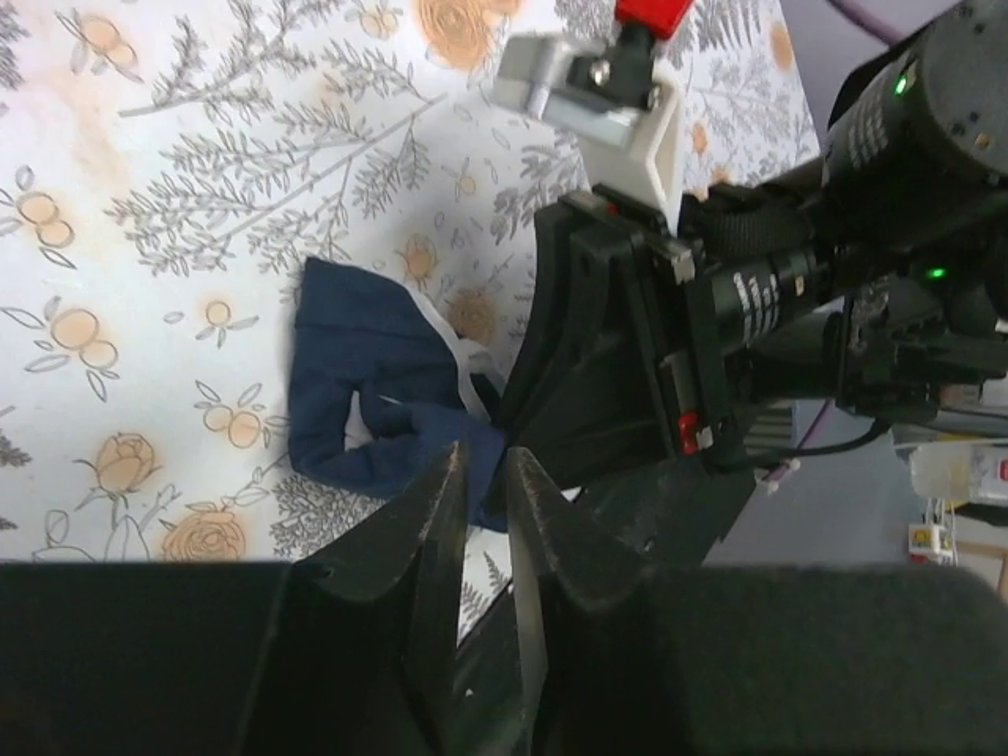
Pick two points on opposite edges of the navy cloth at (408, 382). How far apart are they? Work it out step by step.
Actual size ≈ 7.2 cm
Edges: (378, 496), (425, 320)
Size in the image = sqrt((425 - 378)^2 + (496 - 320)^2) = 182 px
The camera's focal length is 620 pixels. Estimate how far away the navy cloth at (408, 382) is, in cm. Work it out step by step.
Distance = focal length * actual size / size in the image = 620 * 7.2 / 182 = 24.5 cm
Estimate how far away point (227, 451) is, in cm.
21.6
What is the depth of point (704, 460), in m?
0.421
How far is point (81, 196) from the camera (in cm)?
18.9
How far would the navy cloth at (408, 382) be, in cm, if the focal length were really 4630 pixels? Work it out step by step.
Distance = focal length * actual size / size in the image = 4630 * 7.2 / 182 = 183.2 cm
